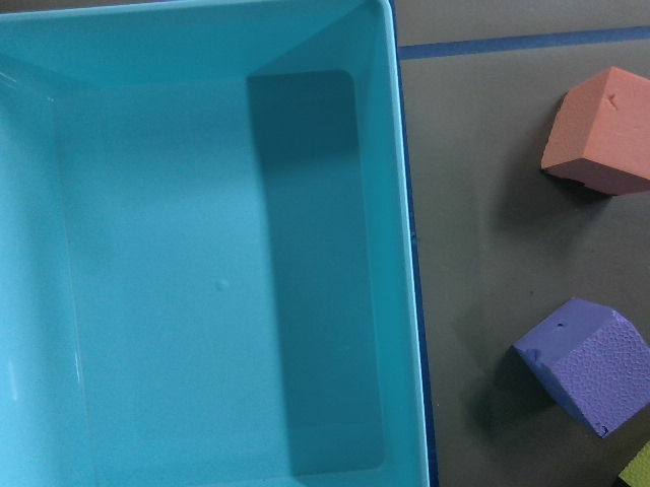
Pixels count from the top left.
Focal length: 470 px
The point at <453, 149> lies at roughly 0.35 meters from the camera.
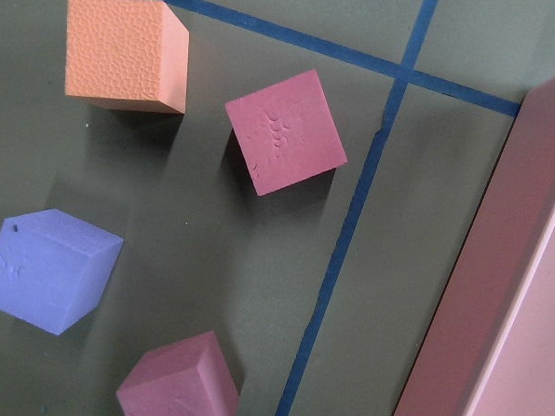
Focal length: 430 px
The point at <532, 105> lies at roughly 0.30 meters from the camera.
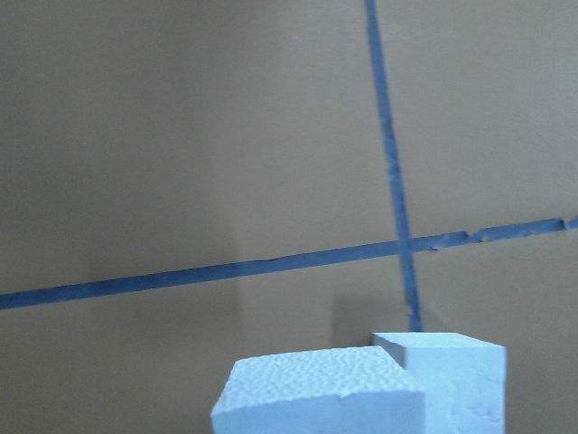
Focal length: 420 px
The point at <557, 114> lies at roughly 0.32 meters from the camera.
